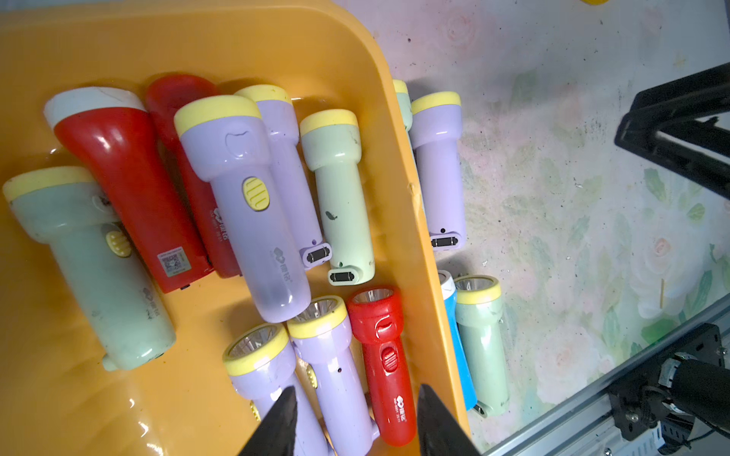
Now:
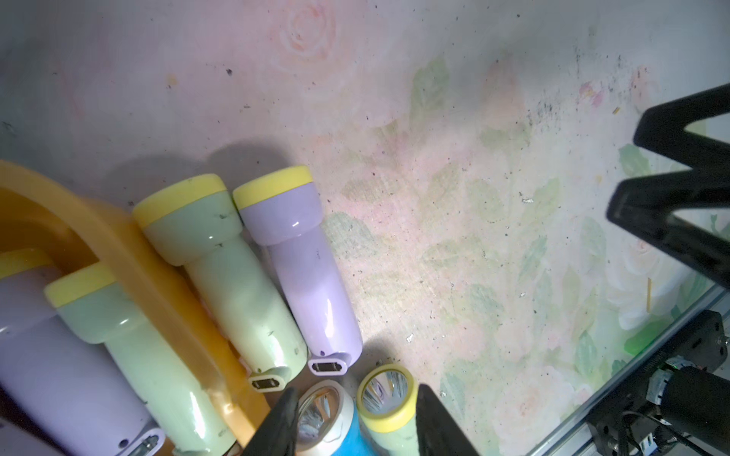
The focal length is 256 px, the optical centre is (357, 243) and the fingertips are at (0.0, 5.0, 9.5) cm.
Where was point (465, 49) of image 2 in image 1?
[549, 70]
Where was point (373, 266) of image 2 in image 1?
[469, 197]
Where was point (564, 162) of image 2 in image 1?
[605, 166]
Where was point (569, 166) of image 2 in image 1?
[609, 170]
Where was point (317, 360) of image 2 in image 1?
[437, 236]
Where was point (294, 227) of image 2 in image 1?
[444, 134]
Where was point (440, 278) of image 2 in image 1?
[512, 223]
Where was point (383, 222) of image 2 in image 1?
[481, 167]
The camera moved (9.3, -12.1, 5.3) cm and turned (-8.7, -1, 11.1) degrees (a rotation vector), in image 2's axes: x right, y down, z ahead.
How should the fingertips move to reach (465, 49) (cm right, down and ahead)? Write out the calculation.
Same point in image 1: (549, 70)
Lens distortion: small
Corrected for the turn = (549, 70) rotated by (8.7, 1, -11.1) degrees = (537, -39)
Disparity in y = -39 - 49 = -88 px
Pixels from centre = -39 - 243 = -282 px
Depth = (focal length * move down - pixels from centre * move ahead) / disparity = (256 * (-12.1) - (-282) * 5.3) / (-88) = (-3097.6 - (-1494.6)) / (-88) = -1603 / (-88) = 18.2 cm
Right of the camera: about 7.8 cm
Down from the camera: about -12.9 cm
From the fingertips = (right, down, depth) - fingertips = (7.8, -12.9, 18.2) - (0.0, 5.0, 9.5) = (7.8, -17.9, 8.7) cm
Between the fingers? no
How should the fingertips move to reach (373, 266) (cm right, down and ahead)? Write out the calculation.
Same point in image 1: (469, 197)
Lens distortion: small
Corrected for the turn = (469, 197) rotated by (8.7, 1, -11.1) degrees = (464, 132)
Disparity in y = 132 - 266 = -134 px
Pixels from centre = 132 - 243 = -111 px
Depth = (focal length * move down - pixels from centre * move ahead) / disparity = (256 * (-12.1) - (-111) * 5.3) / (-134) = (-3097.6 - (-588.3)) / (-134) = -2509.3 / (-134) = 18.7 cm
Right of the camera = (x - centre x) * depth / focal length = (373 - 357) * 18.7 / 256 = 1.2 cm
Down from the camera = (y - centre y) * depth / focal length = (266 - 243) * 18.7 / 256 = 1.7 cm
From the fingertips = (right, down, depth) - fingertips = (1.2, 1.7, 18.7) - (0.0, 5.0, 9.5) = (1.2, -3.3, 9.2) cm
Between the fingers? no
